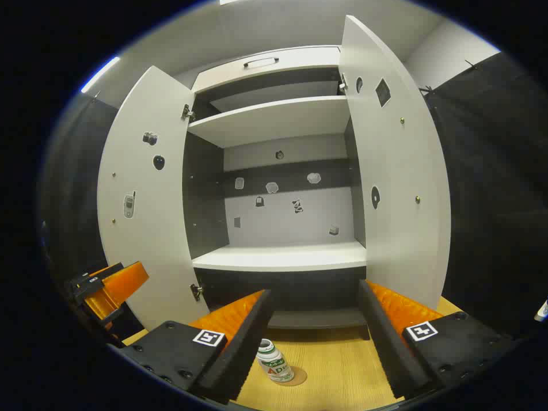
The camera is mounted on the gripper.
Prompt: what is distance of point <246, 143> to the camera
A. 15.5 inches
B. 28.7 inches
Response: B

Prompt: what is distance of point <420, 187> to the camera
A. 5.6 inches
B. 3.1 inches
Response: A

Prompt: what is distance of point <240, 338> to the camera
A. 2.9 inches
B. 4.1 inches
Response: A

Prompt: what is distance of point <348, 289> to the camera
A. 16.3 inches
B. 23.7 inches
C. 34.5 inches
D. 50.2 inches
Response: B

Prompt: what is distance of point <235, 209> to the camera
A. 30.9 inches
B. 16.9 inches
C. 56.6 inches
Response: A

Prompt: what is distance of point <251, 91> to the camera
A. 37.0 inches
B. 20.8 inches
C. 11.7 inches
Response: B

